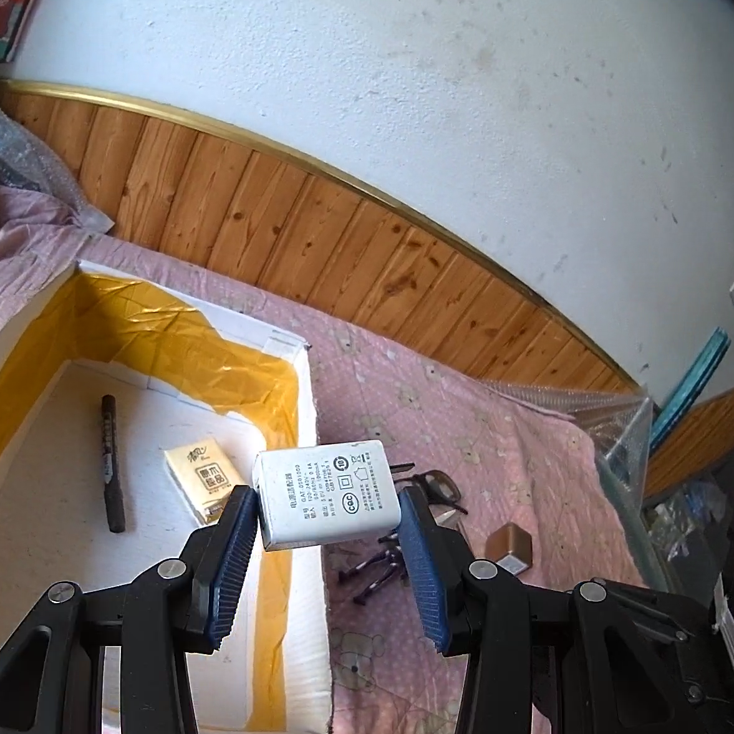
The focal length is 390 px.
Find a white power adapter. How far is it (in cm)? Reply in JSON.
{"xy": [328, 493], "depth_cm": 11.1}
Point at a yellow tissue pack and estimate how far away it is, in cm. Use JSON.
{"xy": [203, 478], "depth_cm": 29.8}
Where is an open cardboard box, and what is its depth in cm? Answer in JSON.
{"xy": [310, 419], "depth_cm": 27.0}
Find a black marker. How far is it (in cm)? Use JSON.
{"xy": [112, 474], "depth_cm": 27.0}
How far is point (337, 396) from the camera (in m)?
0.510
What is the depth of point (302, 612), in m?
0.182
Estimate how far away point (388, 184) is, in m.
0.527
